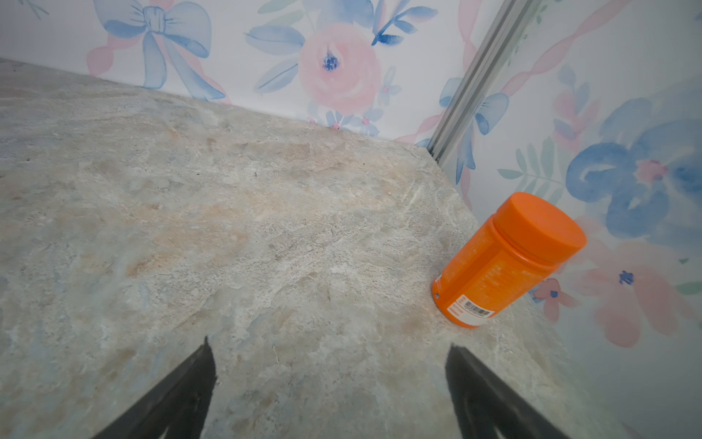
1. Say the depth of the upright orange bottle near column 505, row 262.
Approx. 173 millimetres.
2. Which one is closer up, the spot at pixel column 342, row 244 or the spot at pixel column 566, row 201?
The spot at pixel column 342, row 244.
3. With the spot at pixel column 174, row 346 as zero, what's the depth of the spot at pixel column 573, row 212?
Approx. 140 millimetres.
4. Is the spot at pixel column 527, row 198 less than 94 millimetres away from where the picture was taken? Return a boolean.
False
5. Taking 270 millimetres as the threshold, is the spot at pixel column 361, row 141 beyond it from the camera? Return a boolean.
True
6. Could you estimate how far the spot at pixel column 481, row 304 is from the camera?
Approx. 197 millimetres.
7. The spot at pixel column 174, row 346 to the upright orange bottle near column 505, row 262, how far?
Approx. 226 millimetres.
